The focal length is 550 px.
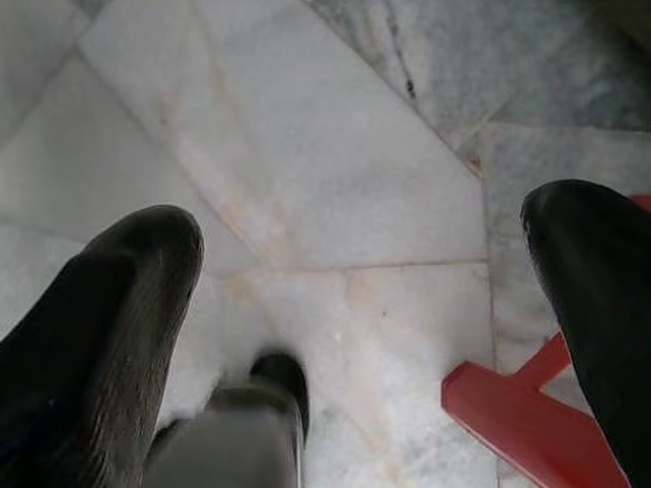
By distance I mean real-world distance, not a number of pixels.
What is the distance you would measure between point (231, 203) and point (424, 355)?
292 millimetres

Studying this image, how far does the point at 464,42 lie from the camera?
65.9 cm

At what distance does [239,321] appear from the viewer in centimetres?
64.8

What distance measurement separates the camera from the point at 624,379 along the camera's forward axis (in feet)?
0.25

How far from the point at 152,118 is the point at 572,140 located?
502mm

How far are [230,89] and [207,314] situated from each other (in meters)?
0.27

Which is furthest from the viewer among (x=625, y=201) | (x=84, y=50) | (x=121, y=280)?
(x=84, y=50)

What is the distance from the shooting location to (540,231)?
0.10m

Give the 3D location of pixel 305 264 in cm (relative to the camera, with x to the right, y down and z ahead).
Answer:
(-2.4, 2.4, 64.9)

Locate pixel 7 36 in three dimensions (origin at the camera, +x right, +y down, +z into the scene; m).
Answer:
(-0.387, -0.254, 0.636)

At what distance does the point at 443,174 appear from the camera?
0.66 meters

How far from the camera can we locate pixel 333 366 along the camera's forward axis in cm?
65.5

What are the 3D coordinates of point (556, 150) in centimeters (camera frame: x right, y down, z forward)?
(27.4, -11.2, 66.8)

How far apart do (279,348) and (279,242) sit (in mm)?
126

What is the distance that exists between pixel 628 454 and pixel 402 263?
57.7 centimetres

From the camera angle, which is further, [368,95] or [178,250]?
[368,95]

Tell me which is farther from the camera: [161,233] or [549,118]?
[549,118]

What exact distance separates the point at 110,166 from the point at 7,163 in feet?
0.42

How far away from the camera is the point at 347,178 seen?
2.140 feet

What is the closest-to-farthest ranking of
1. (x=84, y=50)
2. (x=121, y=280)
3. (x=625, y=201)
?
(x=121, y=280) < (x=625, y=201) < (x=84, y=50)

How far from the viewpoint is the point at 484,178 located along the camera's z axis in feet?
2.17

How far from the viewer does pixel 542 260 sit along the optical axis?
9.8 centimetres
